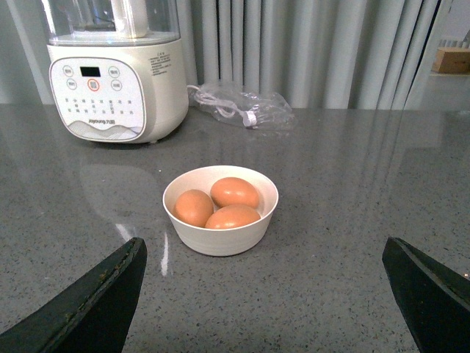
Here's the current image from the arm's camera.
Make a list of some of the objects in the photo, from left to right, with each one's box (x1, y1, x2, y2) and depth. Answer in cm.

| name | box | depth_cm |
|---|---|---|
| white electric appliance | [42, 0, 188, 143] | 42.4 |
| white bowl | [163, 165, 278, 256] | 26.8 |
| brown egg | [173, 189, 214, 227] | 29.2 |
| white power cord | [187, 85, 256, 127] | 62.8 |
| clear plastic bag | [188, 81, 296, 130] | 63.1 |
| brown egg | [206, 204, 261, 229] | 27.5 |
| brown egg | [210, 177, 259, 209] | 32.4 |

